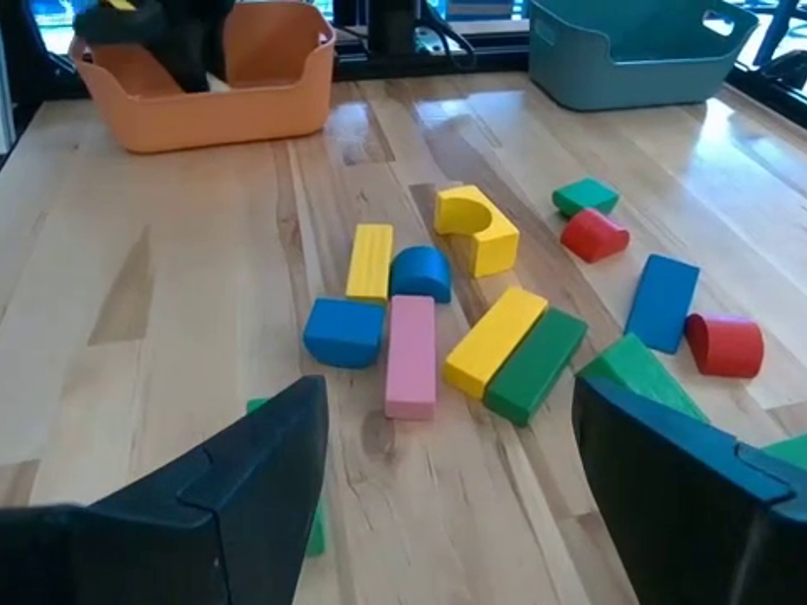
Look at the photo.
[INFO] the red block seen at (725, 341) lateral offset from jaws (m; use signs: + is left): -0.16
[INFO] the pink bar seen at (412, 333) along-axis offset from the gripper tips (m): 0.17
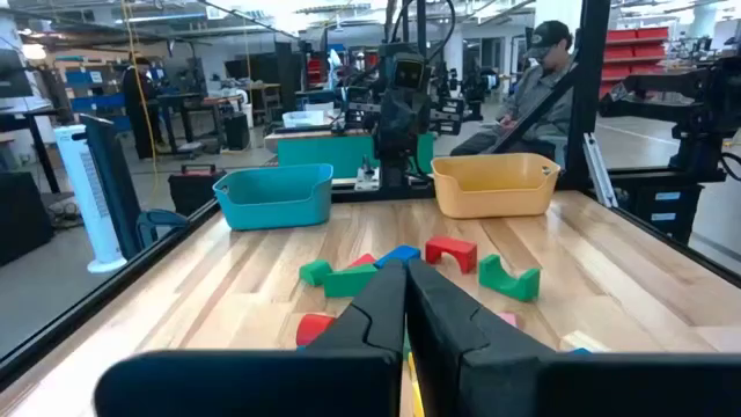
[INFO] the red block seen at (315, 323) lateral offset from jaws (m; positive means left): 0.07
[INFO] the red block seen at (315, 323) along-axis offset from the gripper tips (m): 0.21
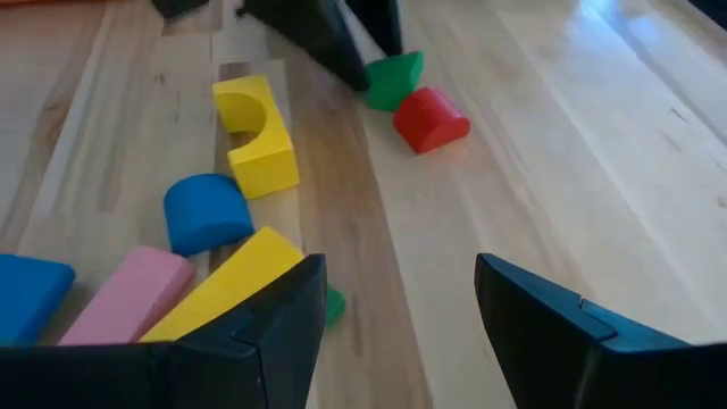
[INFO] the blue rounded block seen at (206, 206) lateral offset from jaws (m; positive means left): 0.08
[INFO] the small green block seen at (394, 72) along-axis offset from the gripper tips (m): 0.14
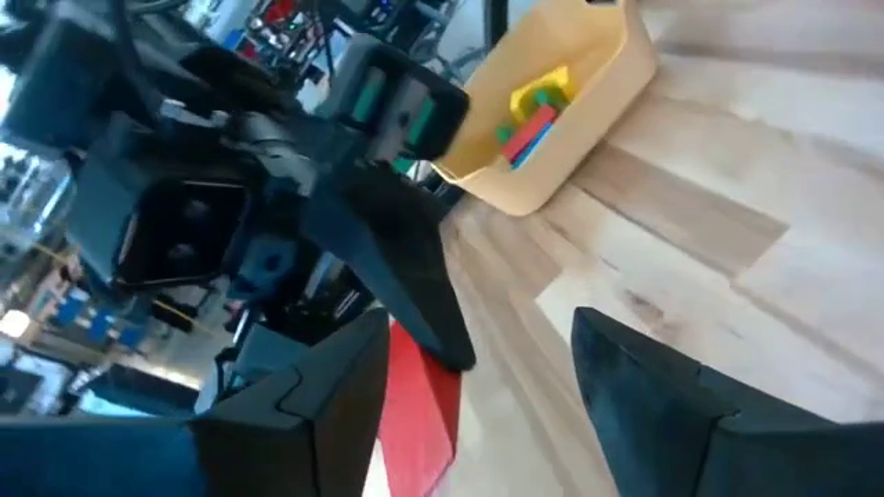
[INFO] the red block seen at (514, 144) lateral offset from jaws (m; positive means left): -0.05
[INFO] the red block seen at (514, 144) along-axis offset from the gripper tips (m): 0.33
